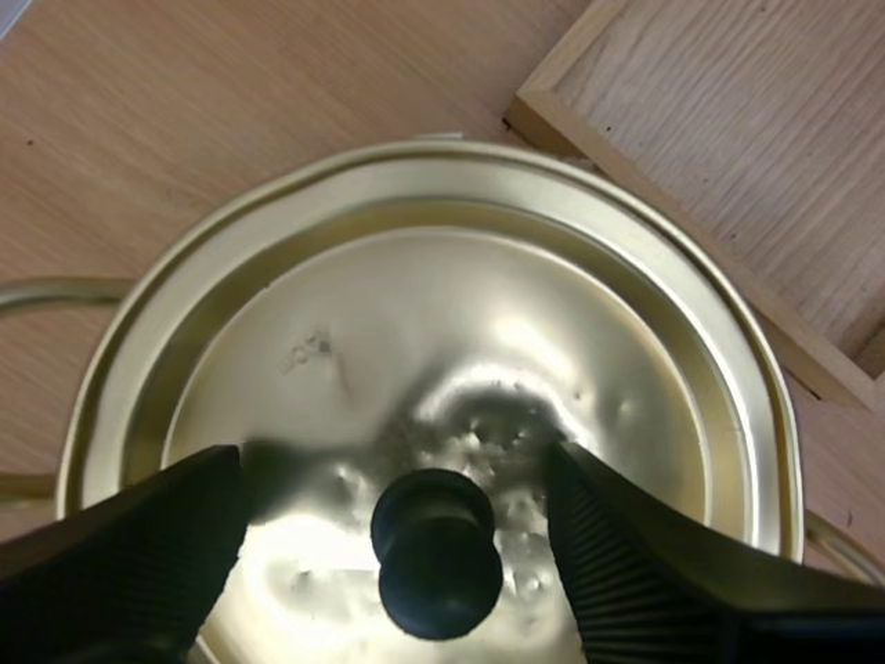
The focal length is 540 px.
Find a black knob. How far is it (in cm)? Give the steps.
Location: (436, 555)
Endpoints: (379, 563), (494, 545)
Size in the image = √((494 - 379)² + (563 - 545)²) = 116 px
Real size ≈ 2.1 cm
Distance from the camera = focal length · real size / size in the image = 540 · 2.1 / 116 = 9.8 cm
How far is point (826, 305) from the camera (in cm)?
19.2
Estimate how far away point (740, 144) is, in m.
0.187
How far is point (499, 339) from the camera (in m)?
0.124
